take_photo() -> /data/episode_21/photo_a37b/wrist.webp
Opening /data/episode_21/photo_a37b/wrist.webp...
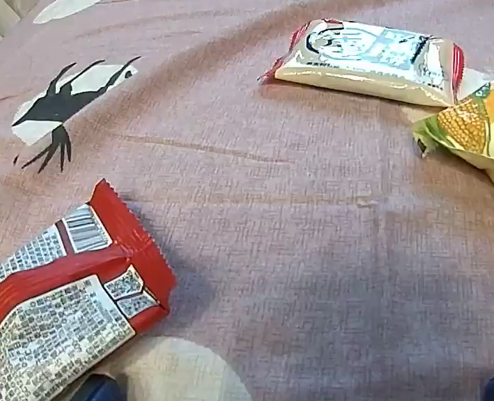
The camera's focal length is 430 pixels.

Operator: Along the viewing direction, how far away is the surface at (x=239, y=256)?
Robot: 13 cm.
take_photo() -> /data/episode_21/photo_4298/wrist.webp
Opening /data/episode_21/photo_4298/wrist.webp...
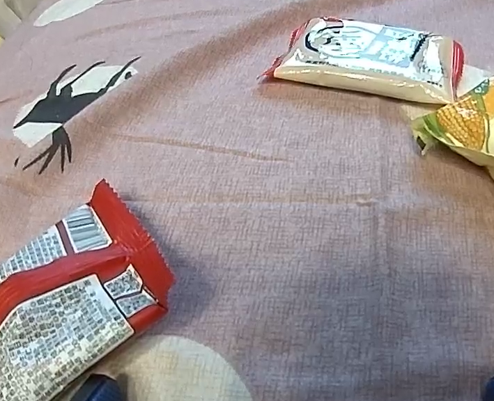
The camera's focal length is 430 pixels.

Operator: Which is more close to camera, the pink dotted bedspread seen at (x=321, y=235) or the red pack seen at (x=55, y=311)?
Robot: The red pack.
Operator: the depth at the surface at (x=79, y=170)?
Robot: 17 cm.
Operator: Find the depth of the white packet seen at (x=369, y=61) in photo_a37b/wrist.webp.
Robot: 19 cm.
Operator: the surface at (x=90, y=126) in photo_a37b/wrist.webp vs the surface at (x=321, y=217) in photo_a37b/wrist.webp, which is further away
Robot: The surface at (x=90, y=126) in photo_a37b/wrist.webp.
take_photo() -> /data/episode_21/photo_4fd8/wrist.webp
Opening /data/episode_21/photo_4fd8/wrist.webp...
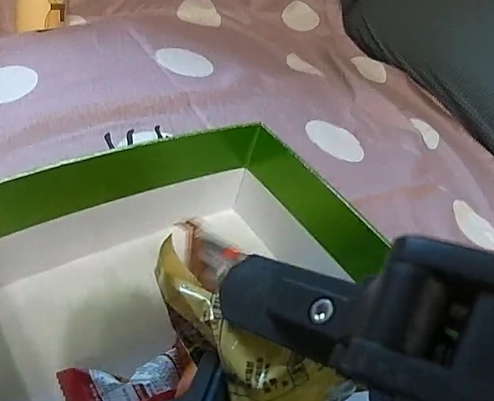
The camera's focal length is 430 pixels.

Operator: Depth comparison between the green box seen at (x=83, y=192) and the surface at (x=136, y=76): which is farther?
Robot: The surface at (x=136, y=76).
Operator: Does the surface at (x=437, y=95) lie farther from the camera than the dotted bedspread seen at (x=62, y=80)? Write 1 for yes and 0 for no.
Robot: 1
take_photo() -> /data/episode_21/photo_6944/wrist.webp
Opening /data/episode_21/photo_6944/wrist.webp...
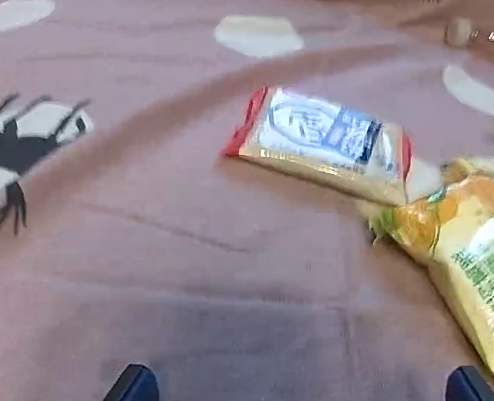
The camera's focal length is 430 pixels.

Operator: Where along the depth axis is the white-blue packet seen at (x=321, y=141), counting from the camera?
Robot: 21 cm.
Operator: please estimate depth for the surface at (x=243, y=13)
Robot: 34 cm.
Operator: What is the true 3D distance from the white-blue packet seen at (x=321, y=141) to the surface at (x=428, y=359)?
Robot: 11 cm.
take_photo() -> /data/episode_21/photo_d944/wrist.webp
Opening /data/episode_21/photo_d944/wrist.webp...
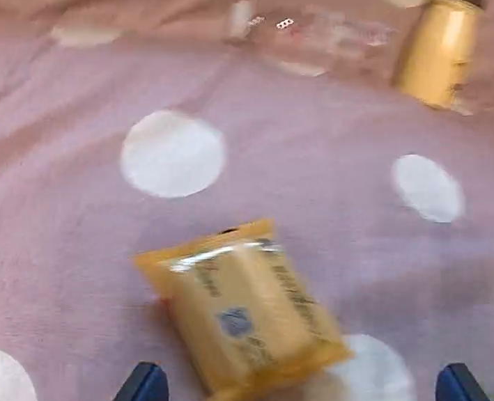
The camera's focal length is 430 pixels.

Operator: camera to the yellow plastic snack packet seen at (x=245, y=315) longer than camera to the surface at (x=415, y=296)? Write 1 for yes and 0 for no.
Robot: 0
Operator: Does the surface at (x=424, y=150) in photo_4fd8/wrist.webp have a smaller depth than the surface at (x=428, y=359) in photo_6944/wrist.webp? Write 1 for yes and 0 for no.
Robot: 0
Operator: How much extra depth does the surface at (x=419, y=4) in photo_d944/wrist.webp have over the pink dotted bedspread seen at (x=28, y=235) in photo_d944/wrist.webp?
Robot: 20 cm.
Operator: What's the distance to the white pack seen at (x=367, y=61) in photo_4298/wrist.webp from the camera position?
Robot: 19 cm.
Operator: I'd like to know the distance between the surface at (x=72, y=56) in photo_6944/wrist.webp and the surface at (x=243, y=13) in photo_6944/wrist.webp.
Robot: 16 cm.
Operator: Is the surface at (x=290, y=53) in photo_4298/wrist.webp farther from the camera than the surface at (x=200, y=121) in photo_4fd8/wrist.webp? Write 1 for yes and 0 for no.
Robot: 0
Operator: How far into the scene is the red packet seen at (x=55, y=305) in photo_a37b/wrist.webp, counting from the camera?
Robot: 11 cm.
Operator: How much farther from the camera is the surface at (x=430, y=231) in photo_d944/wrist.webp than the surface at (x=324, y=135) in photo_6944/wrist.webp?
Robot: 9 cm.
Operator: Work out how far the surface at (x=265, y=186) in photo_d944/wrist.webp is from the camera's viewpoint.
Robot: 28 cm.
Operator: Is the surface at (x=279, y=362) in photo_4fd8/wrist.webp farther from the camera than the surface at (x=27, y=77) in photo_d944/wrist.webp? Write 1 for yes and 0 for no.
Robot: 0
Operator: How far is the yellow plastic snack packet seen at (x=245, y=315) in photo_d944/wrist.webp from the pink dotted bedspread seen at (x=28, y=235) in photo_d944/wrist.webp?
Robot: 13 cm.
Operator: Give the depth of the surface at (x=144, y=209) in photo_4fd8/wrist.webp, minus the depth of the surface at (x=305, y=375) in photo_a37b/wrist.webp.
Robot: 14 cm.
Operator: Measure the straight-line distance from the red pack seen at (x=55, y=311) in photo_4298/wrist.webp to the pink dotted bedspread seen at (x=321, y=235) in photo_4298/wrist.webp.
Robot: 8 cm.
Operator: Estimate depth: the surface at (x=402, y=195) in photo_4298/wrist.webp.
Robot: 14 cm.
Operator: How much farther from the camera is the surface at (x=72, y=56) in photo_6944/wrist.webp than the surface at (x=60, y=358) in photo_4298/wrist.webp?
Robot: 14 cm.
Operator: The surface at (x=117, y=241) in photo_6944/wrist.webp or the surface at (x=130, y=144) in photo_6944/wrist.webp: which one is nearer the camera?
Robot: The surface at (x=117, y=241) in photo_6944/wrist.webp.
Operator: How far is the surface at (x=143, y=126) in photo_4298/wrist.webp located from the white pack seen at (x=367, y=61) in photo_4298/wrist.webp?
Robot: 11 cm.
